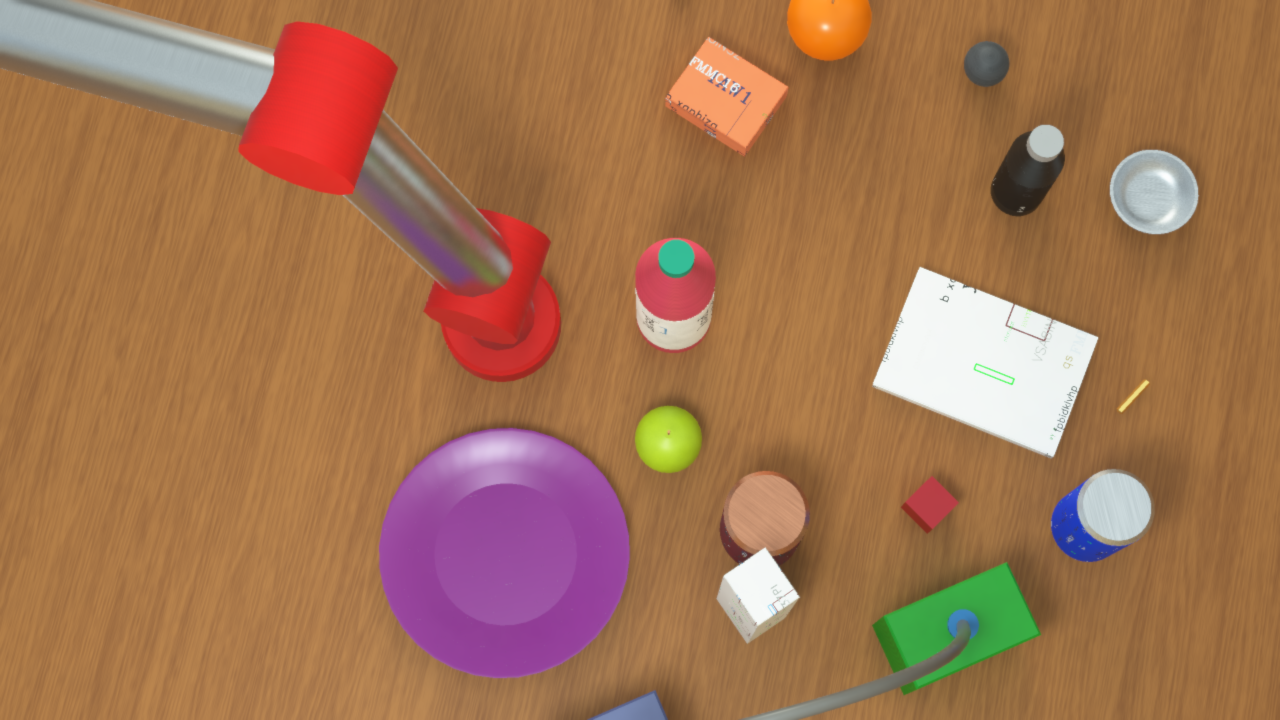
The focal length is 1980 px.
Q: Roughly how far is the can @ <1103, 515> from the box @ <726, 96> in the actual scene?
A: Roughly 1.7 ft.
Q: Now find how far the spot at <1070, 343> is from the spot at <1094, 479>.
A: Roughly 0.6 ft.
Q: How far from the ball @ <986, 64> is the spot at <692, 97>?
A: Roughly 0.9 ft.
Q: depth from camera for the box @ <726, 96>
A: Roughly 6.1 ft.
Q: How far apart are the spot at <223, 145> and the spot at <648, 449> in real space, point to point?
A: Roughly 1.7 ft.
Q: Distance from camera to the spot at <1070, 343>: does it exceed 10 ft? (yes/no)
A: No.
